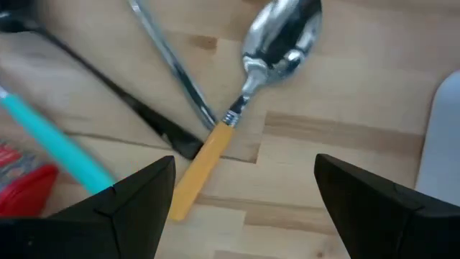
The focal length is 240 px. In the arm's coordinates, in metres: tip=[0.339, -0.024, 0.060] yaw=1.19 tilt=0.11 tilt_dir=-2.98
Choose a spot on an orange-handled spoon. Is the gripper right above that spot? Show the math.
Orange-handled spoon: pixel (216, 144)
Spot straight below the gripper: (248, 128)
Gap right in the image ≈ -0.023 m
Gap up in the image ≈ -0.012 m
Image right, in the arm's axes = (cos(yaw), sin(yaw)) = (cos(1.19), sin(1.19)) = (0.372, 0.928)
Image up, in the arm's axes = (-sin(yaw), cos(yaw)) = (-0.928, 0.372)
Move = gap right * image right + gap up * image up = -0.023 * (0.372, 0.928) + (-0.012) * (-0.928, 0.372) = (0.003, -0.026) m
Target = tip + move = (0.339, -0.024) + (0.003, -0.026) = (0.342, -0.050) m
Distance to move = sqrt(0.003^2 + (-0.026)^2) = 0.026 m
Lined up (within 0.02 m)? 0.026 >= 0.02, so no
